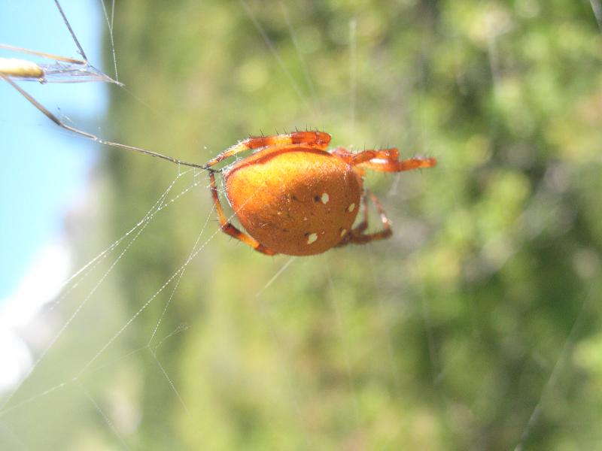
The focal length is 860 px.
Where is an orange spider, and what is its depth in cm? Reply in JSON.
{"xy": [302, 192], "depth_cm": 9.0}
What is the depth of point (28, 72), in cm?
7.6
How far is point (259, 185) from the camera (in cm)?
9.0
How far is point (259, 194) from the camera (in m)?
0.090
